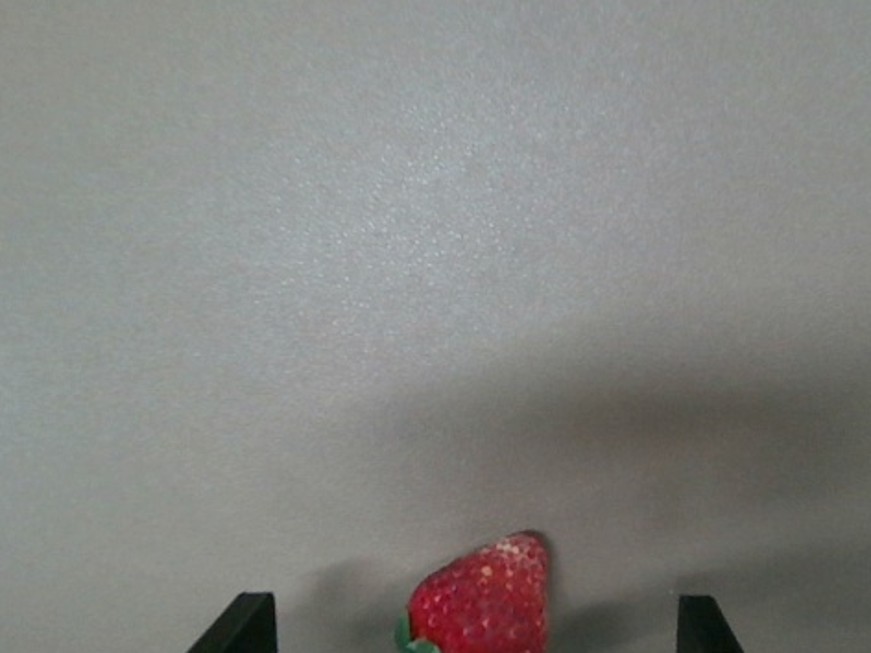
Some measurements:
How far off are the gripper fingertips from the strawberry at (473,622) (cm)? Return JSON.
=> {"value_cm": 2.4}
